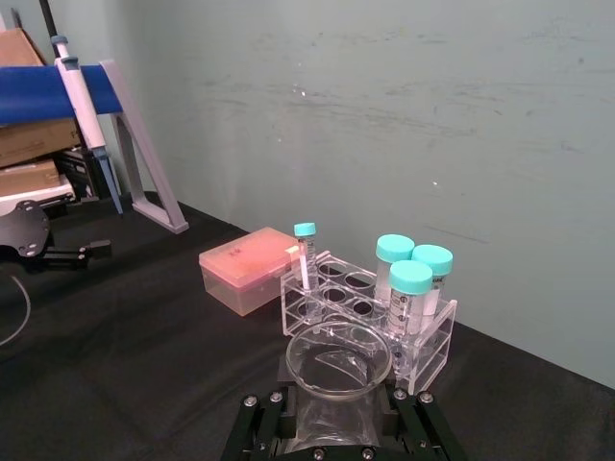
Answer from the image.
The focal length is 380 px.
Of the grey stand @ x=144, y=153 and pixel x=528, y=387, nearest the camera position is pixel x=528, y=387.
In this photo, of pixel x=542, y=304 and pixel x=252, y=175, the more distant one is pixel x=252, y=175.
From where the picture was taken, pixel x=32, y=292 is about 510 millimeters away.
